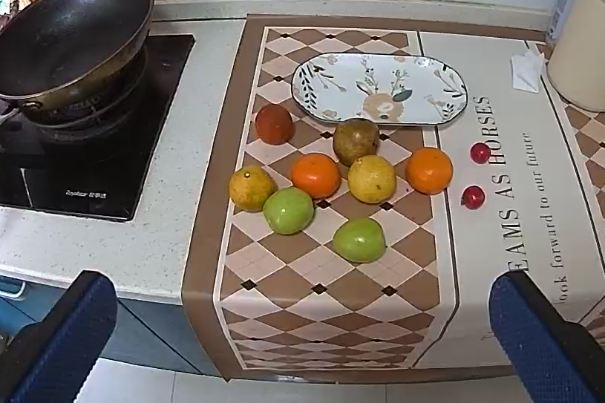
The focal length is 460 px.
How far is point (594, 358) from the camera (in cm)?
7.1
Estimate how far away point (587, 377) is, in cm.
6.7
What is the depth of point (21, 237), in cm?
56.4
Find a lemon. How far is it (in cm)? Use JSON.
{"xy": [370, 177], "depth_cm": 55.9}
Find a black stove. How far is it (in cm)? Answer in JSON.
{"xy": [97, 177], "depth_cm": 62.8}
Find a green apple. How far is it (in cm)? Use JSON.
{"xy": [291, 207], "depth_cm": 54.6}
